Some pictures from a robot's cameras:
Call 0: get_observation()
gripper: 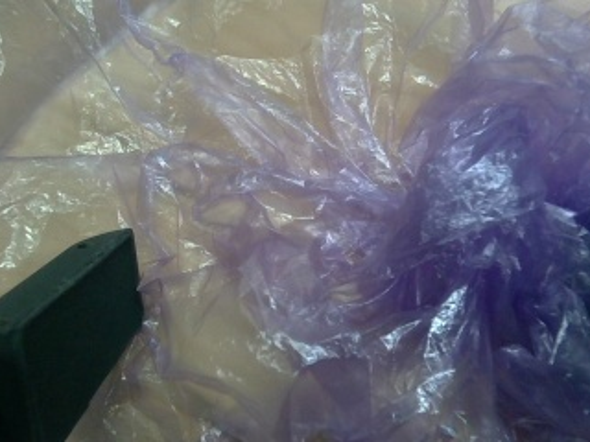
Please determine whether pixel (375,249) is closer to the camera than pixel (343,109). yes
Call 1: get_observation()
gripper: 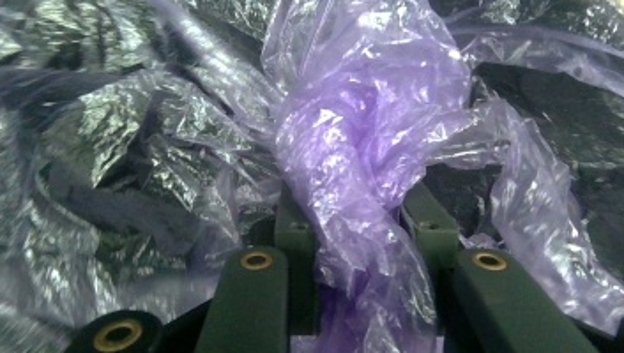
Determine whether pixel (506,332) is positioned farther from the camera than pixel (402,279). no
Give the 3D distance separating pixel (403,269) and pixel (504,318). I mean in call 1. 2.2cm
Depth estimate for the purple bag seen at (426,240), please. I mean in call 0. 7.8cm
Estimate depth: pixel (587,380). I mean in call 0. 6.6cm
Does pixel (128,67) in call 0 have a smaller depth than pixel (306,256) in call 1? no
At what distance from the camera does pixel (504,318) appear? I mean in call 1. 6.0cm
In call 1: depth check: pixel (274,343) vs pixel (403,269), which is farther pixel (403,269)
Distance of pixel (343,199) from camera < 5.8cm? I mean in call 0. no
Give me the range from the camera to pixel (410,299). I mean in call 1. 7.6cm
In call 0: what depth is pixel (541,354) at 6.8cm
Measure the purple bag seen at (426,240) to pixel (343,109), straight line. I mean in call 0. 4.9cm
